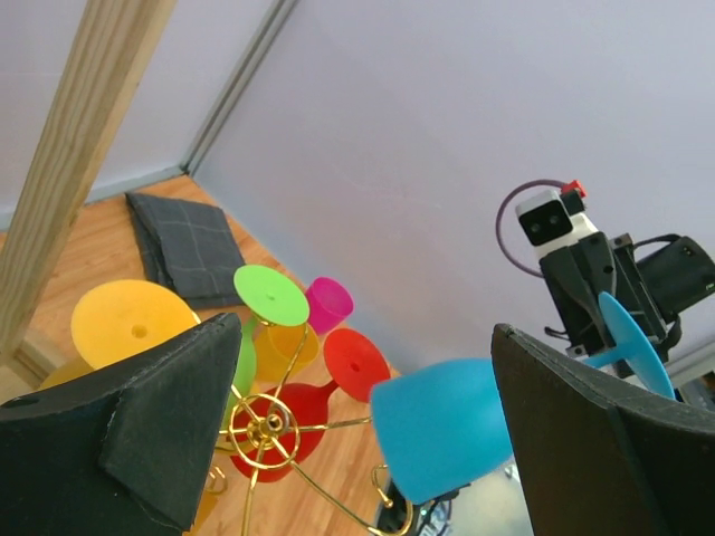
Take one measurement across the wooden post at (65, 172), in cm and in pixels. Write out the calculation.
Real size ≈ 5.0 cm
Edges: (34, 158), (92, 184)
Size in the image = sqrt((92 - 34)^2 + (184 - 158)^2) = 64 px
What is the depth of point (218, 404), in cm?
13.0
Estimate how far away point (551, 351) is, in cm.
11.2
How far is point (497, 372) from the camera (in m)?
0.141
